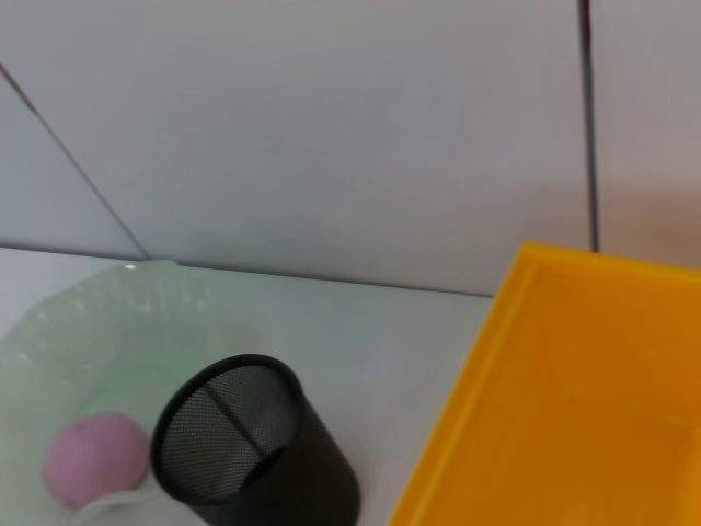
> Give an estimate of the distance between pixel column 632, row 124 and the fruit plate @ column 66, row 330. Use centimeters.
43.7 centimeters
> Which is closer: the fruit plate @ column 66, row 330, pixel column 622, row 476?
pixel column 622, row 476
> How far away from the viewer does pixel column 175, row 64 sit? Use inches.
16.2 inches
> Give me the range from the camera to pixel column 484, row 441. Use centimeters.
31.0 centimeters
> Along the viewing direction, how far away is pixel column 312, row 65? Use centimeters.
37.4 centimeters
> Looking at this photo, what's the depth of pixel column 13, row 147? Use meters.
0.559 meters
